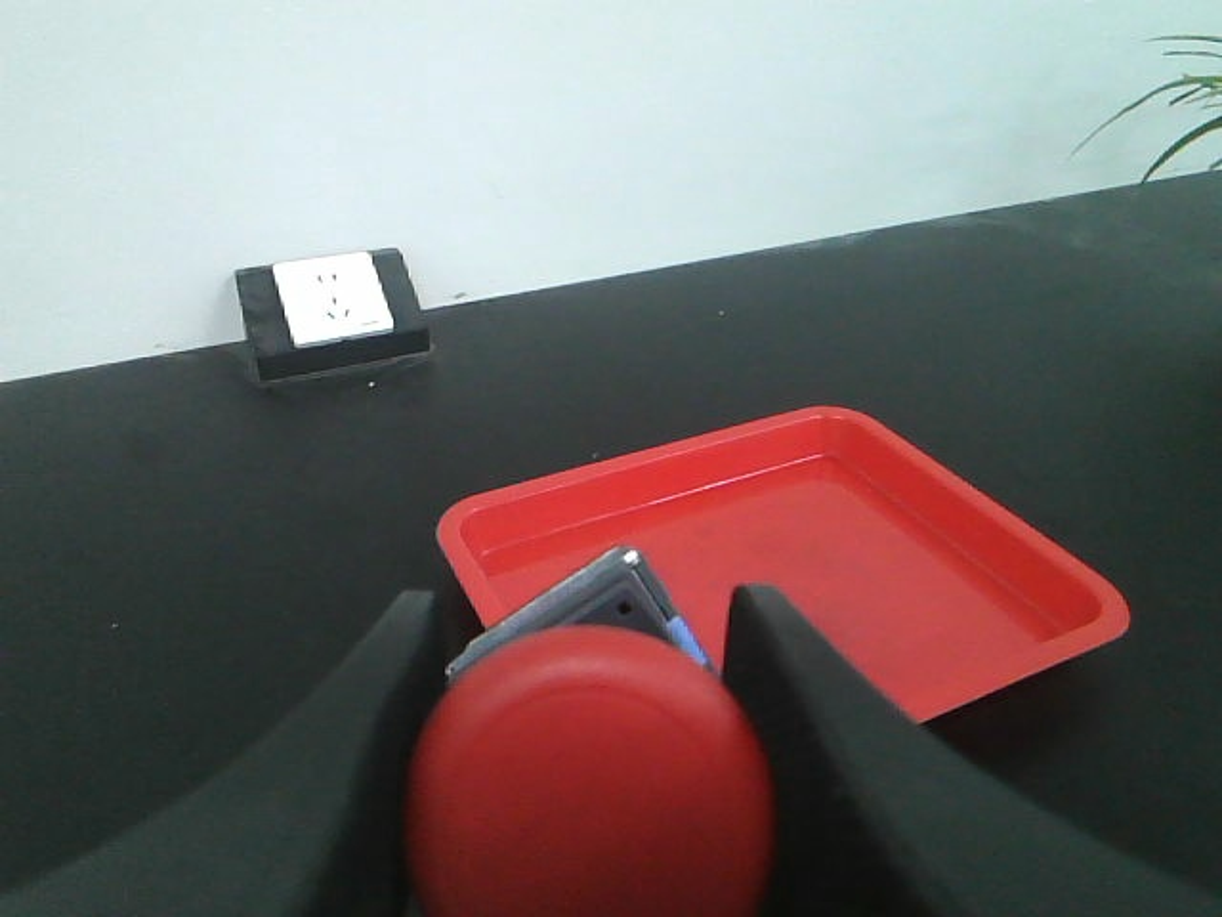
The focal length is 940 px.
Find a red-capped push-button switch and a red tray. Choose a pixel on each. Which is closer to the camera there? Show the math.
Red-capped push-button switch: pixel (589, 774), depth ≈ 8.0 cm
Red tray: pixel (1072, 597), depth ≈ 53.7 cm
Depths: 8.0 < 53.7
Closer to the camera: red-capped push-button switch
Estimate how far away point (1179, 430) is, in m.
0.737
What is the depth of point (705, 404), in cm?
77.0
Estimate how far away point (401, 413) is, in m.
0.755
